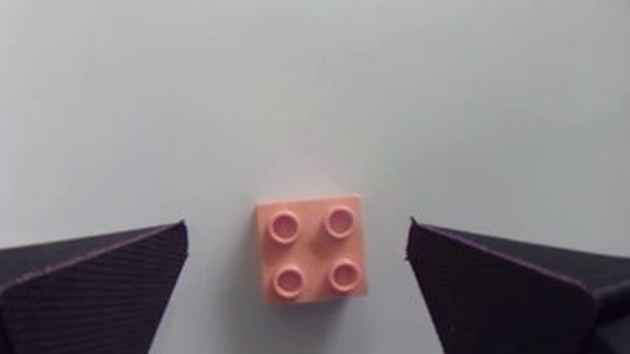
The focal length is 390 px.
Do you know how wide the orange brick @ (313, 250) is in centimetres? Answer: A grasp on the orange brick @ (313, 250) requires a jaw opening of about 3.1 centimeters.
Camera distance of the orange brick @ (313, 250) in centimetres? Answer: Seen from the camera, the orange brick @ (313, 250) lies at a depth of 10.8 centimeters.
